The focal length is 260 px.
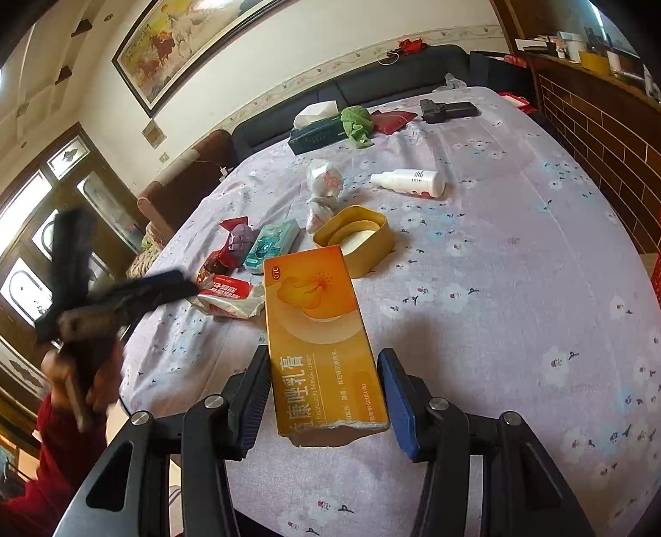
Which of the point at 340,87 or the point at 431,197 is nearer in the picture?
the point at 431,197

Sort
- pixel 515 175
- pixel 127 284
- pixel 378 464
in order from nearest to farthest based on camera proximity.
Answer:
1. pixel 378 464
2. pixel 127 284
3. pixel 515 175

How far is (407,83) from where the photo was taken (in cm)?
117.4

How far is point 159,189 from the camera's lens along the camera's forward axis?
1.429m

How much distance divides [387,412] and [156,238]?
79.94 inches

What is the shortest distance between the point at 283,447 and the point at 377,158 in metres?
0.405

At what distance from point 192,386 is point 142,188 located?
3700mm

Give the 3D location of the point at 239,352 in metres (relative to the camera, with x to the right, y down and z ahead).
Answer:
(-0.090, 0.082, 0.237)

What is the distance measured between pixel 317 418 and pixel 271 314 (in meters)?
0.055

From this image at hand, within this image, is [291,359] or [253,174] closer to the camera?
[291,359]

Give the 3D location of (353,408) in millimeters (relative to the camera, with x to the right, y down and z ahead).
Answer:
(9, 53, 89)

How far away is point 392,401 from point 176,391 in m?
0.257

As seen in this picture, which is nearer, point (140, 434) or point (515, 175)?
point (140, 434)

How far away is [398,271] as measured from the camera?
22.2 centimetres

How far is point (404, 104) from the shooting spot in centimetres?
58.7

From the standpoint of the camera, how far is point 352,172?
0.402 meters

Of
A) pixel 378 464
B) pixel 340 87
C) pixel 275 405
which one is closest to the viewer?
pixel 275 405

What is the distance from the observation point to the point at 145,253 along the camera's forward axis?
2371mm

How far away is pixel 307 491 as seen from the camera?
119mm

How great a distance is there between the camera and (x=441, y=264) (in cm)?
20.7

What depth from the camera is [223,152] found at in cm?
185.5

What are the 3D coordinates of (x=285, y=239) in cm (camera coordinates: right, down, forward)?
(-5.5, -3.6, 31.1)

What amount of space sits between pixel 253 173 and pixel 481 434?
74.5cm
